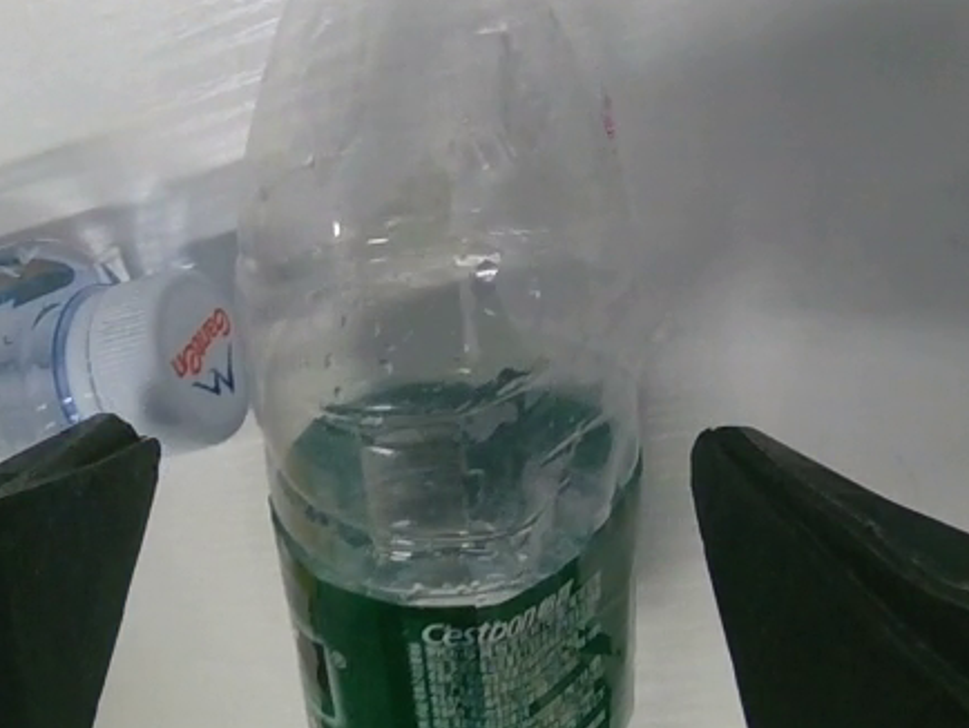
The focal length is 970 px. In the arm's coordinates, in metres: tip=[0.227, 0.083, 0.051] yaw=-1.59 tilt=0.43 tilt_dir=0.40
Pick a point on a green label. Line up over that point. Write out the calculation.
Green label: at (465, 695)
Where the gripper would land: (419, 439)
Error right in the picture: about 0.012 m
Error up in the picture: about -0.031 m
Picture right, in the arm's axes = (cos(yaw), sin(yaw)) = (cos(-1.59), sin(-1.59)) = (-0.019, -1.000)
Picture up, in the arm's axes = (-sin(yaw), cos(yaw)) = (1.000, -0.019)
Move = error right * picture right + error up * picture up = 0.012 * (-0.019, -1.000) + (-0.031) * (1.000, -0.019) = (-0.031, -0.011) m
Goal = tip + move = (0.227, 0.083) + (-0.031, -0.011) = (0.196, 0.072) m
Length of the move = sqrt((-0.031)^2 + (-0.011)^2) = 0.033 m
Lined up before moving (within 0.02 m)? 0.033 >= 0.02, so no
